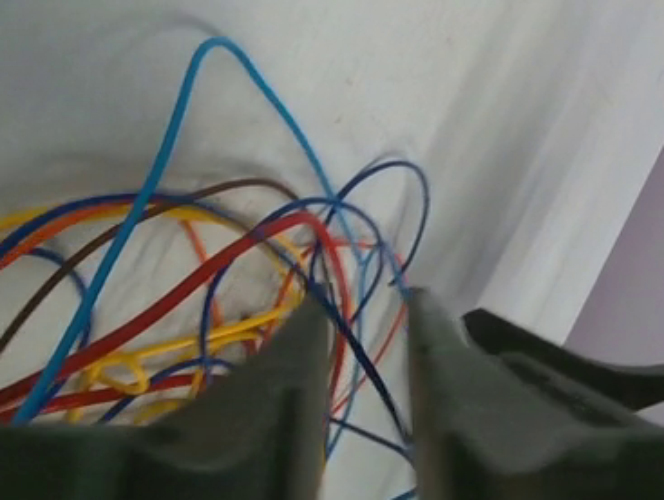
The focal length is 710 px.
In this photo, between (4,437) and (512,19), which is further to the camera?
(512,19)

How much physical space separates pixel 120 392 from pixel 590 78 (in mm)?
315

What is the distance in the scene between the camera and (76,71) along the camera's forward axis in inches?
4.92

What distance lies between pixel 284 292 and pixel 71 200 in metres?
0.08

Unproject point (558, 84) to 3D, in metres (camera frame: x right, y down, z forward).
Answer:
(0.112, -0.082, 0.340)

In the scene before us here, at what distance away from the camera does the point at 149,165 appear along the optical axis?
14.9 centimetres

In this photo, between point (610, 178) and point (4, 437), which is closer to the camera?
point (4, 437)

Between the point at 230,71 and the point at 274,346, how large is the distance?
0.224 feet

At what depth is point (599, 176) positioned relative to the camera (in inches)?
19.98

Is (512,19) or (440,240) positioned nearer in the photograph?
(512,19)

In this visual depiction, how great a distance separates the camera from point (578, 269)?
0.59 m

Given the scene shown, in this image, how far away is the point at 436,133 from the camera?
0.25 meters

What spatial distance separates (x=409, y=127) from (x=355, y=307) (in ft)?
0.23

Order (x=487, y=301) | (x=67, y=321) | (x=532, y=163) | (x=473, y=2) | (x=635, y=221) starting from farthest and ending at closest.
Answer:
(x=635, y=221) > (x=487, y=301) > (x=532, y=163) > (x=473, y=2) > (x=67, y=321)

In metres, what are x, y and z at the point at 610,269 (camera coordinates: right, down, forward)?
(0.307, 0.021, 0.764)

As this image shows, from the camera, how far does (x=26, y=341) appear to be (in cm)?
14.4

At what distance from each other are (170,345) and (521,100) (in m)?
0.21

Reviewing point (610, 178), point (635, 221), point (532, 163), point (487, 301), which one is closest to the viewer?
point (532, 163)

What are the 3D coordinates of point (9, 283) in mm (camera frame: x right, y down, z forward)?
(-60, 6, 134)

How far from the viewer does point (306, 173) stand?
0.649ft

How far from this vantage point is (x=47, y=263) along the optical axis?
139 millimetres

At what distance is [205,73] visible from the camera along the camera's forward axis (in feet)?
0.49

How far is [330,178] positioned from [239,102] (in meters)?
0.05
